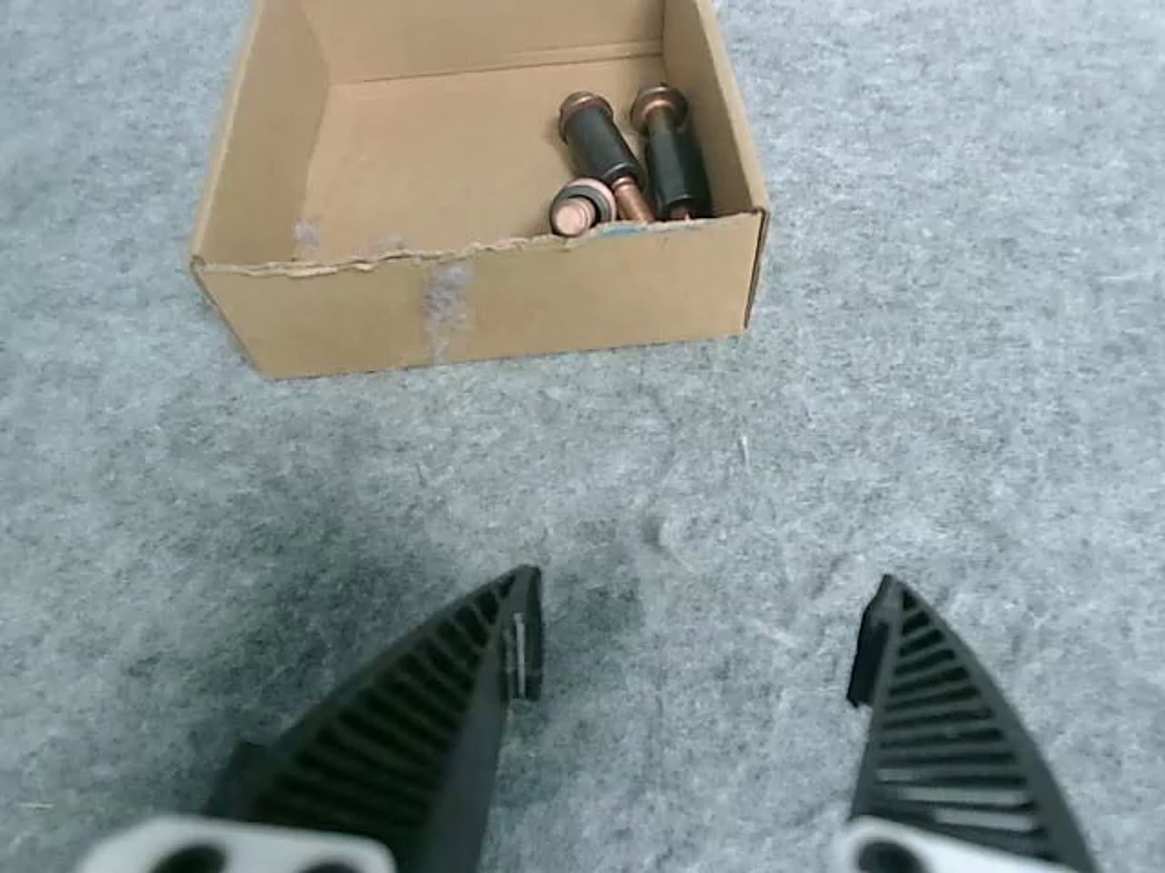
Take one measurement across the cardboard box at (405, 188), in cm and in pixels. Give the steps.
Actual size ≈ 15.0 cm
Endpoints: (206, 188), (763, 188)
Apparent size = 763 - 206 = 557 px
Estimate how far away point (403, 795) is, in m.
0.084
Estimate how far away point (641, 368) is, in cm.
24.8
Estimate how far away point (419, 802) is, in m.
0.084
